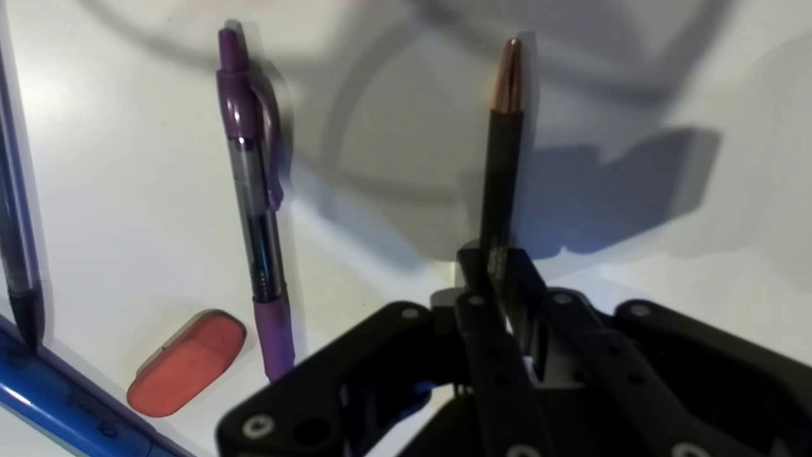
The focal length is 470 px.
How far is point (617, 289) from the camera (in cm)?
19.0
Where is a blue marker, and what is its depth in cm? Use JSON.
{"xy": [70, 400], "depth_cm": 19.3}
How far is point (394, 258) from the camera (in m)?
0.18
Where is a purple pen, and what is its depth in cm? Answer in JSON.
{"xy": [257, 216], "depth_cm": 15.9}
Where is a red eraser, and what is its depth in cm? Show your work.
Location: (187, 362)
Edge pixels: (165, 342), (206, 386)
Span in the image = √((206 - 165)² + (386 - 342)²) = 60 px
Real span ≈ 2.4 cm
Distance from the camera = focal length × real span / span in the image = 470 × 2.4 / 60 = 18.8 cm
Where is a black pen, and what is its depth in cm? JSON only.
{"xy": [503, 171], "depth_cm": 15.4}
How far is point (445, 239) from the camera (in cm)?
17.6
